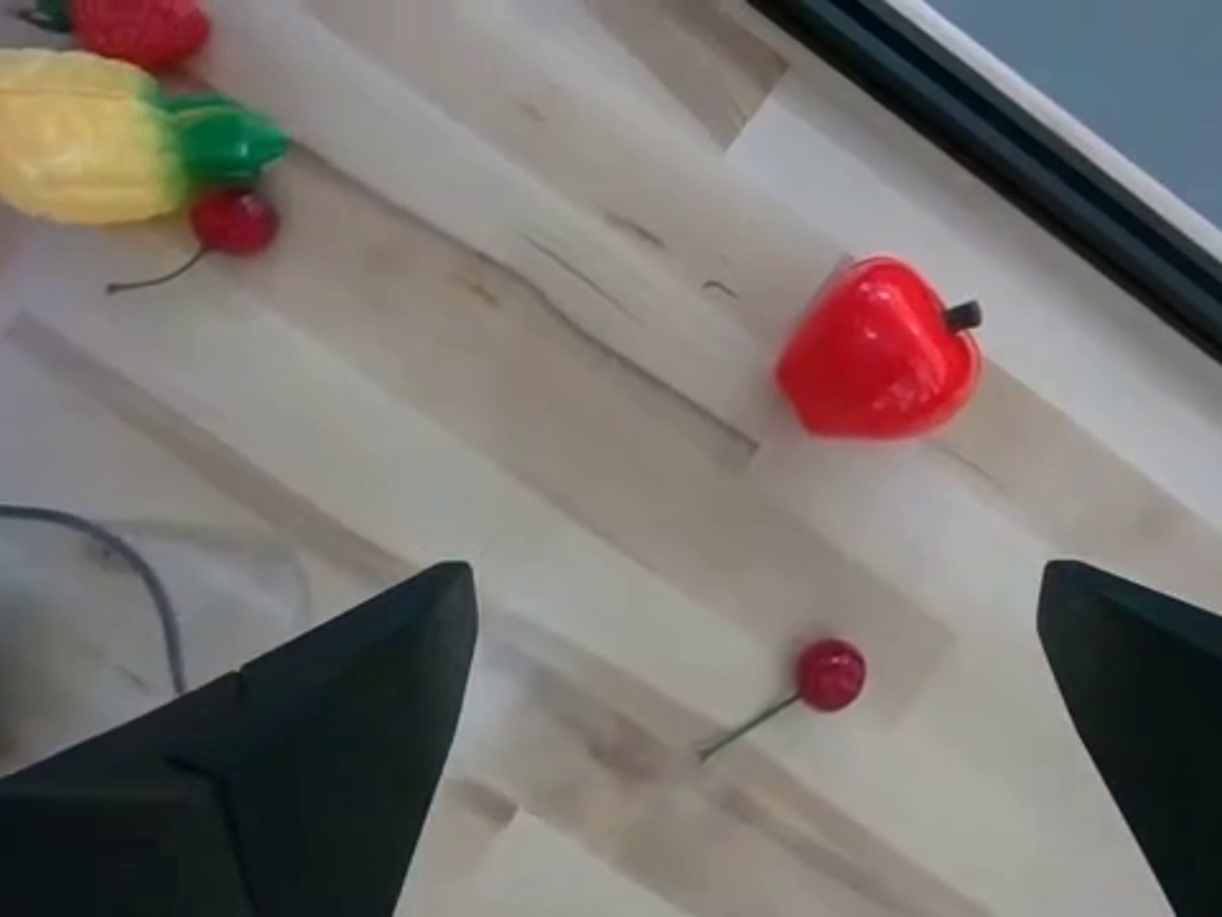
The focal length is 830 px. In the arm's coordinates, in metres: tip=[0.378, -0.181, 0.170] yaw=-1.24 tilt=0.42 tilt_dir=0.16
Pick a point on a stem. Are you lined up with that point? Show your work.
Stem: at (115, 289)
Going straight down, the gripper lands at: (697, 538)
Error right in the picture: about -0.187 m
Error up in the picture: about 0.079 m
Picture right, in the arm's axes = (cos(yaw), sin(yaw)) = (cos(-1.24), sin(-1.24)) = (0.325, -0.946)
Picture up, in the arm's axes = (-sin(yaw), cos(yaw)) = (0.946, 0.325)
Move = error right * picture right + error up * picture up = -0.187 * (0.325, -0.946) + 0.079 * (0.946, 0.325) = (0.014, 0.203) m
Target = tip + move = (0.378, -0.181) + (0.014, 0.203) = (0.392, 0.022) m
Length of the move = sqrt(0.014^2 + 0.203^2) = 0.203 m
Lined up (within 0.02 m)? 0.203 >= 0.02, so no
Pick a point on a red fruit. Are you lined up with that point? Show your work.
Red fruit: at (879, 357)
Going straight down, the gripper lands at: (697, 538)
Error right in the picture: about 0.052 m
Error up in the picture: about 0.055 m
Picture right, in the arm's axes = (cos(yaw), sin(yaw)) = (cos(-1.24), sin(-1.24)) = (0.325, -0.946)
Picture up, in the arm's axes = (-sin(yaw), cos(yaw)) = (0.946, 0.325)
Move = error right * picture right + error up * picture up = 0.052 * (0.325, -0.946) + 0.055 * (0.946, 0.325) = (0.069, -0.031) m
Target = tip + move = (0.378, -0.181) + (0.069, -0.031) = (0.447, -0.212) m
Length of the move = sqrt(0.069^2 + (-0.031)^2) = 0.076 m
Lined up (within 0.02 m)? 0.076 >= 0.02, so no
